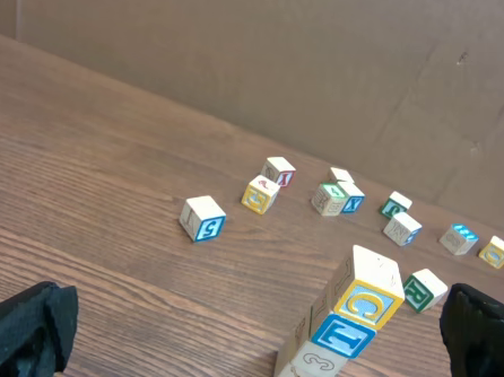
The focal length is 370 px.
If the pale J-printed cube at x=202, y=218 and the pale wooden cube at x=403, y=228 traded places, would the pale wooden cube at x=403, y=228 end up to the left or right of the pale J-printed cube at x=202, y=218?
left
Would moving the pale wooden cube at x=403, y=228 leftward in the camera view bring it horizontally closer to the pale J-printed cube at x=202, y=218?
yes
